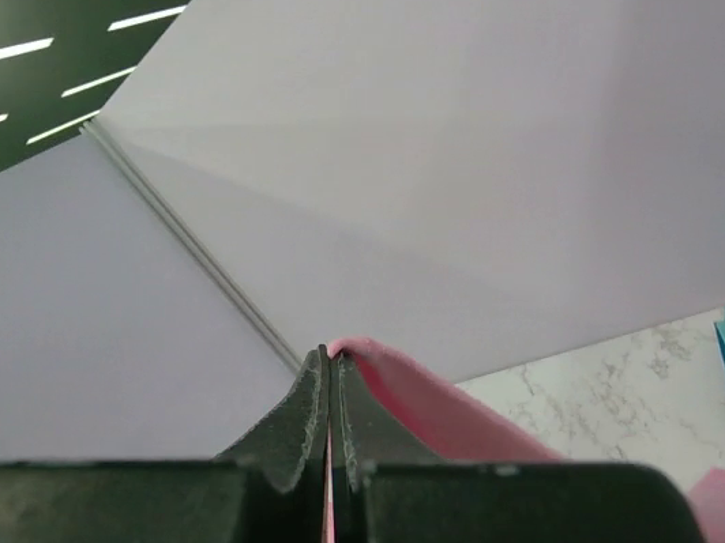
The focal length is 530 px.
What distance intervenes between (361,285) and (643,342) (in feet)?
1.762

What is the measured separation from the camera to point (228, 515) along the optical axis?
32 millimetres

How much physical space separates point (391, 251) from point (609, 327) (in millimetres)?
429

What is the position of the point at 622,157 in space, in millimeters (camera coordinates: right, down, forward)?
(394, -174, 829)

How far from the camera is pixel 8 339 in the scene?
88.7cm

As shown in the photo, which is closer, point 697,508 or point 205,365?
point 697,508

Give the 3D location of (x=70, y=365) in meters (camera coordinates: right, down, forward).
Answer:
(-0.538, 0.173, 0.947)

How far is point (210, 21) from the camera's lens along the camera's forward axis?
91.4 cm

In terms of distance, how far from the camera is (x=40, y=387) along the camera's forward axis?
89.7 centimetres

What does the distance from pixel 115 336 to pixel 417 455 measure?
1075 millimetres

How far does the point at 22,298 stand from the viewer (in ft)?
3.037

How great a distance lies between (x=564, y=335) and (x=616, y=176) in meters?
0.333

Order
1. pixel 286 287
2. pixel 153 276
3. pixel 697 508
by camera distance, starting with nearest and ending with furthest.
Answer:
pixel 697 508 < pixel 153 276 < pixel 286 287

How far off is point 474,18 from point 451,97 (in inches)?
4.66

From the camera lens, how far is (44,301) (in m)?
0.951

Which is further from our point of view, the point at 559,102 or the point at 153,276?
the point at 153,276

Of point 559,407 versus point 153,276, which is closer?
point 559,407

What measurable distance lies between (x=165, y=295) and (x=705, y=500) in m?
1.000

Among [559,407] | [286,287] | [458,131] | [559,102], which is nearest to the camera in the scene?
[559,102]

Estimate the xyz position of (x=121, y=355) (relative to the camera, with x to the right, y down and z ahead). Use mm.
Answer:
(-473, 166, 1020)

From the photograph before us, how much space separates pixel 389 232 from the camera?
1.040 metres

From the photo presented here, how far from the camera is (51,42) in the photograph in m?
3.137

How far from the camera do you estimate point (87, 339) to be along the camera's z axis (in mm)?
984
